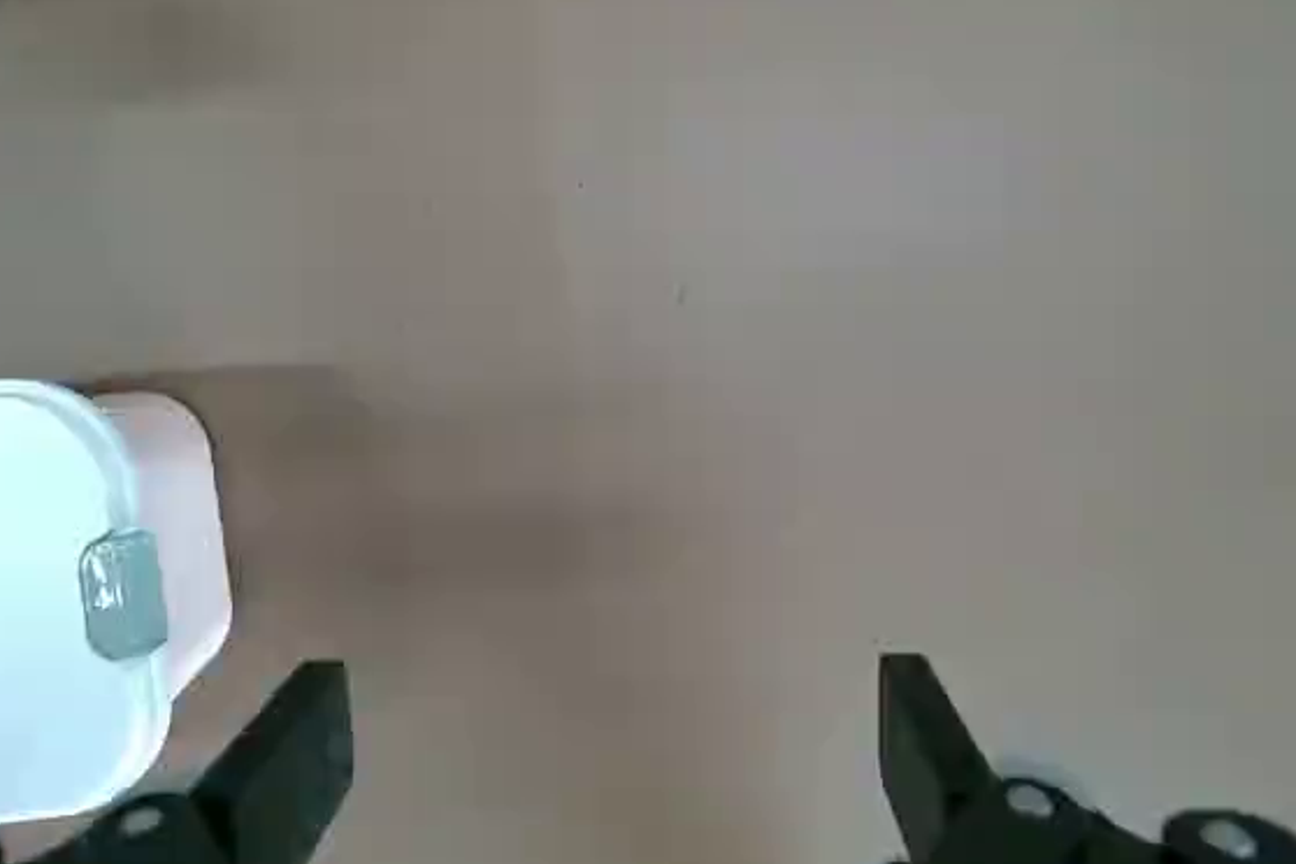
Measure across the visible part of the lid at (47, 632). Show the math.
Actual size ≈ 23.0 cm
Opposite edges: (47, 386), (47, 816)
Size in the image = 816 - 386 = 430 px
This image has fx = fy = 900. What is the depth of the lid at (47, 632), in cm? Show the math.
Depth = focal length · actual size / size in the image = 900 · 23.0 / 430 = 48.1 cm
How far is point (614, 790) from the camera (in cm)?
63.1
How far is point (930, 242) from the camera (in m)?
0.603
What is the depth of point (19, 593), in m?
0.469
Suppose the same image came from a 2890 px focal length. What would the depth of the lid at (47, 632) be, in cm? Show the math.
Depth = focal length · actual size / size in the image = 2890 · 23.0 / 430 = 154.6 cm
